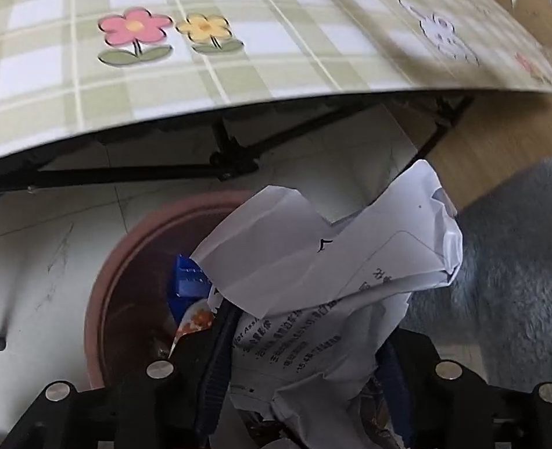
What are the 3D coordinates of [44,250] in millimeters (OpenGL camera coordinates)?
(-419, -51, -547)

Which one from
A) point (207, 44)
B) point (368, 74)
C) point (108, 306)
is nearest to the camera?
point (207, 44)

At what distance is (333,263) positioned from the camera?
0.300 feet

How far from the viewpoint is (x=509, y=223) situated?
0.900ft

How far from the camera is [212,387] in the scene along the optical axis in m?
0.078

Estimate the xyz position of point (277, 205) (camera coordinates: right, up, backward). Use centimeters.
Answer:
(0.0, 0.6, -10.5)

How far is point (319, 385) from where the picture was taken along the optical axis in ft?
0.334

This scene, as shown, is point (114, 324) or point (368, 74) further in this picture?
point (114, 324)

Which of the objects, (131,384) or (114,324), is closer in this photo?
(131,384)

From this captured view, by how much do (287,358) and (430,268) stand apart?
4.9cm

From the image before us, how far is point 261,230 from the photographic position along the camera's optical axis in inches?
4.13

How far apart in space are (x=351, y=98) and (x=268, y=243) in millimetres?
123

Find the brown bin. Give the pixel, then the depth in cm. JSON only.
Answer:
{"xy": [114, 289], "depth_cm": 25.5}

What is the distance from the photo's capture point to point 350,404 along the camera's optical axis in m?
0.102

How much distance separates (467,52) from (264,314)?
0.331m

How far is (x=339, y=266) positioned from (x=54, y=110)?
5.17 inches

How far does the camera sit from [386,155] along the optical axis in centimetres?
90.3

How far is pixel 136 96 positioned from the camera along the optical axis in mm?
142
